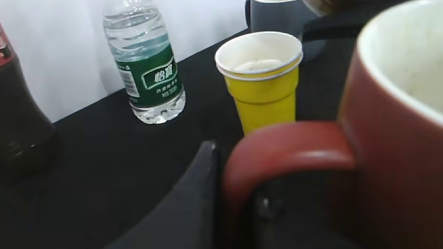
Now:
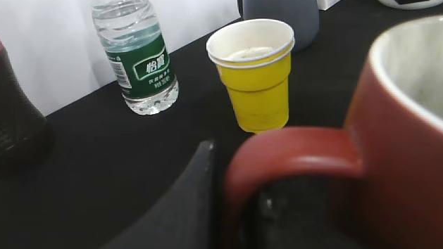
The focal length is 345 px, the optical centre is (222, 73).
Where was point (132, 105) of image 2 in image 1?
[138, 114]
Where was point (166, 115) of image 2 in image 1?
[172, 125]
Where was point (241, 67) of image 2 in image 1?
[249, 79]
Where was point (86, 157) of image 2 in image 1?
[93, 164]
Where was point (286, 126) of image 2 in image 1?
hidden
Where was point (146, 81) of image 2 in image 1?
[153, 90]
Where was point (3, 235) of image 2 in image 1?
[9, 241]
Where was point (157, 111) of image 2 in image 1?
[164, 120]
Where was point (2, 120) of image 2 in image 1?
[11, 126]
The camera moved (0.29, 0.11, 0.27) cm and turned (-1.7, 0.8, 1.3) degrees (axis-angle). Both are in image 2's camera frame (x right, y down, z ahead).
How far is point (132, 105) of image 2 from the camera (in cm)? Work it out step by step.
Same point in image 1: (138, 114)
Lens distortion: small
Corrected for the turn = (138, 114) rotated by (1.7, -0.8, -1.3) degrees = (134, 106)
Shift in x = 134 - 132 = 2 px, too small to triangulate
Estimated depth ≈ 36.9 cm
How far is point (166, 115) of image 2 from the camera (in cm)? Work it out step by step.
Same point in image 1: (172, 125)
Lens distortion: small
Corrected for the turn = (172, 125) rotated by (1.7, -0.8, -1.3) degrees = (168, 116)
Shift in x = 168 - 166 = 2 px, too small to triangulate
Estimated depth ≈ 36.1 cm
